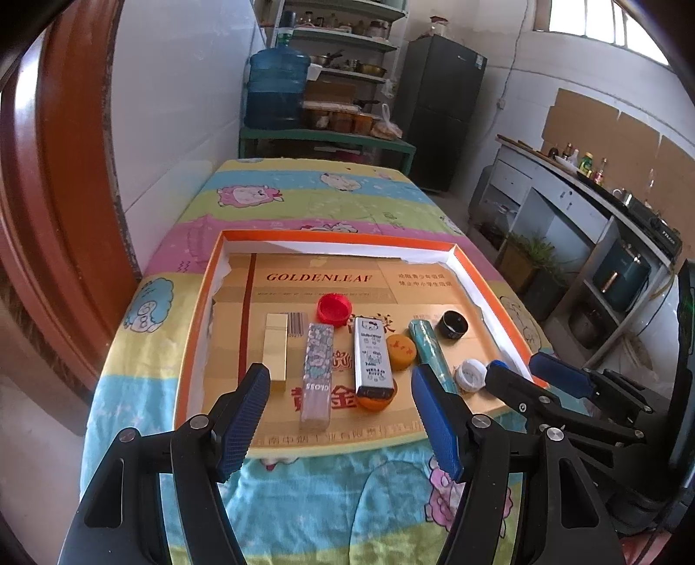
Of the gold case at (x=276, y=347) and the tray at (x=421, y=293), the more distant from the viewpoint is the tray.
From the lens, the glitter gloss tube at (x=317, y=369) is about 7 inches away.
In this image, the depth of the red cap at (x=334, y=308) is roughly 9 inches.
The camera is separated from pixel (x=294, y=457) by 6 inches.
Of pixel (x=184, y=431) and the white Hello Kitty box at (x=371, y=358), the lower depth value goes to pixel (x=184, y=431).
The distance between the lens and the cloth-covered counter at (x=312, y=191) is 19 inches.
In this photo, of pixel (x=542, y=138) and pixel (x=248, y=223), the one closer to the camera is pixel (x=248, y=223).
